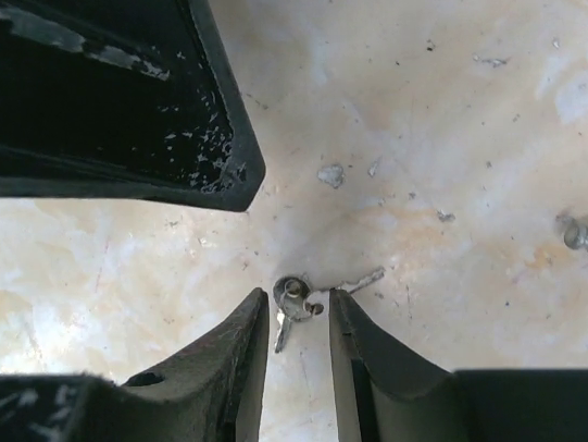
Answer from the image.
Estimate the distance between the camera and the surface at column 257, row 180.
It's 0.099 m away.

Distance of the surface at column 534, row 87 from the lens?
The depth is 0.140 m.

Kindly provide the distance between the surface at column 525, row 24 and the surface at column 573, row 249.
About 0.076 m, straight-line.

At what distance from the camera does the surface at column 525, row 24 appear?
0.137 m or so.

